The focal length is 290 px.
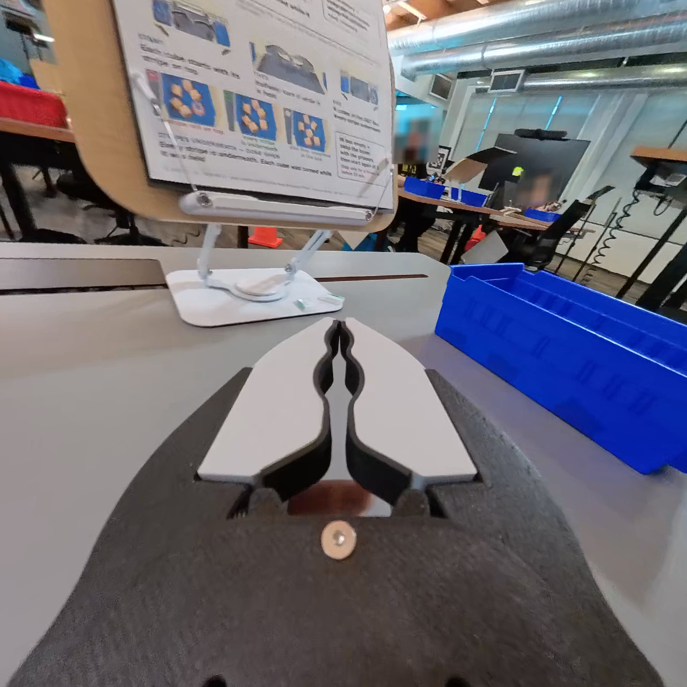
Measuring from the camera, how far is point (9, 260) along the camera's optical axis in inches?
14.62

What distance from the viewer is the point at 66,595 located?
13.4 centimetres

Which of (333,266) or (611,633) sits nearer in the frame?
(611,633)

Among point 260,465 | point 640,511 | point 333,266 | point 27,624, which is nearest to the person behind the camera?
point 260,465

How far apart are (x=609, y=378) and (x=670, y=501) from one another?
0.114 meters

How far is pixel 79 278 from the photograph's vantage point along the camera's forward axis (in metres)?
0.371

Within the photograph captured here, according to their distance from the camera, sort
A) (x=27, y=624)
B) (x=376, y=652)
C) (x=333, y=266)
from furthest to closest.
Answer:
1. (x=333, y=266)
2. (x=27, y=624)
3. (x=376, y=652)

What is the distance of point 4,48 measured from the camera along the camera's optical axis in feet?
12.703

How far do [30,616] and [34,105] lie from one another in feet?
5.654

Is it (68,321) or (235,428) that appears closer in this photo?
(235,428)

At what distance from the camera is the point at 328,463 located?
0.249ft

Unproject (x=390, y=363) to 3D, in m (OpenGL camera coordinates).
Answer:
(0.016, -0.007, -0.099)

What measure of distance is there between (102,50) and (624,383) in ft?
1.649

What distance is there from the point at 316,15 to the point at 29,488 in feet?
1.535

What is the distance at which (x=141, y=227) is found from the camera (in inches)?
104.43

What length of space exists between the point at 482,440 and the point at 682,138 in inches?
302.00

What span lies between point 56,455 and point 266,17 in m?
0.401

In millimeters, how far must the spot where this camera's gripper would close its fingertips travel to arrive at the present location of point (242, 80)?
272

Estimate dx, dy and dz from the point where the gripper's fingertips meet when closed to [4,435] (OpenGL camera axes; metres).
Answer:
(-0.219, -0.069, -0.043)

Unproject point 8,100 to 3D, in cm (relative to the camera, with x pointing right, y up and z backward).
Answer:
(-121.2, 87.7, -104.1)

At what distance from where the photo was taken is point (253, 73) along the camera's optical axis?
0.266 meters

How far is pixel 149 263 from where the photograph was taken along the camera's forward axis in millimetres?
446

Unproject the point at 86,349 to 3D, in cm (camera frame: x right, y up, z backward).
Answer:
(-23.9, -0.5, -26.8)

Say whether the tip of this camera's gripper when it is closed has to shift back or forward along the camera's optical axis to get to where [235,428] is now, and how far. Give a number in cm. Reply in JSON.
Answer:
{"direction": "back", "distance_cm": 6.9}

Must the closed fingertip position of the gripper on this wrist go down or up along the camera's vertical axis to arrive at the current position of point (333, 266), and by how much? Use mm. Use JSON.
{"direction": "up", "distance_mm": 153}

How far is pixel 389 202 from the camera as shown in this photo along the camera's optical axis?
389mm

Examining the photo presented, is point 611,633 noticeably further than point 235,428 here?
No
